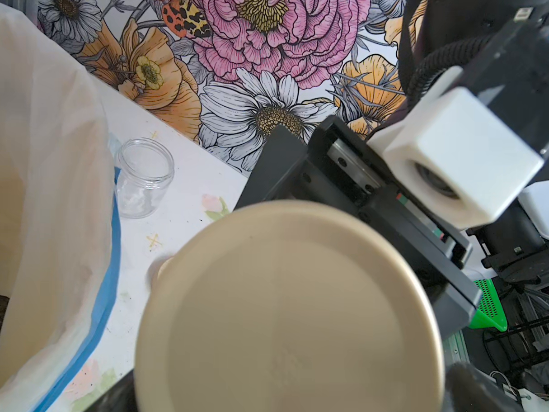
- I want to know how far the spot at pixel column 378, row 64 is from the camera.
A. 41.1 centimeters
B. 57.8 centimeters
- B. 57.8 centimeters
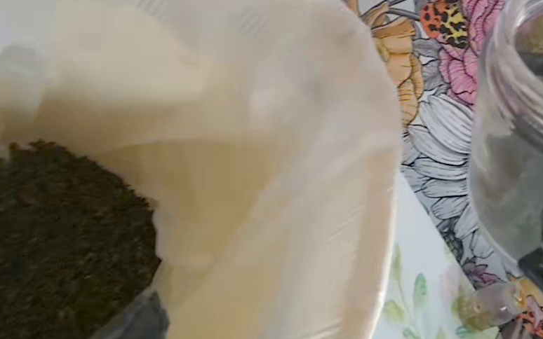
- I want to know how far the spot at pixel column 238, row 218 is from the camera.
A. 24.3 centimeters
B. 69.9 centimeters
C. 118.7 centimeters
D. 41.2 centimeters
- D. 41.2 centimeters
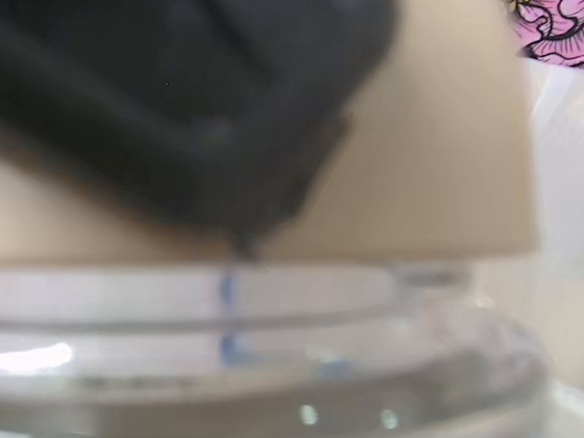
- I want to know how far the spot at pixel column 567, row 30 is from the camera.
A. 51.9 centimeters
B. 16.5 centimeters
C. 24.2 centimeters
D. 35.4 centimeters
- A. 51.9 centimeters
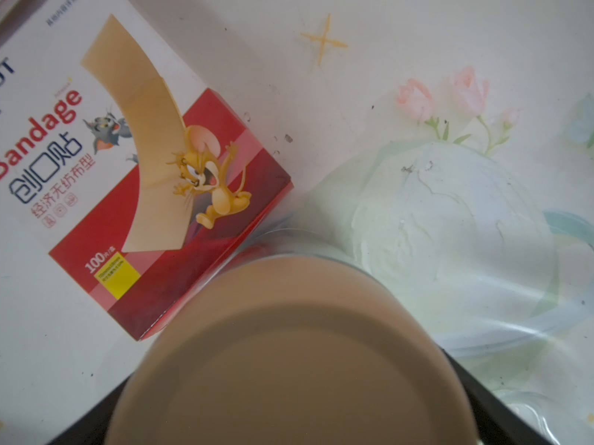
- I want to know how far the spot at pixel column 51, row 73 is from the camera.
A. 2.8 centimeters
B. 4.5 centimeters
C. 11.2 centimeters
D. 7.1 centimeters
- C. 11.2 centimeters
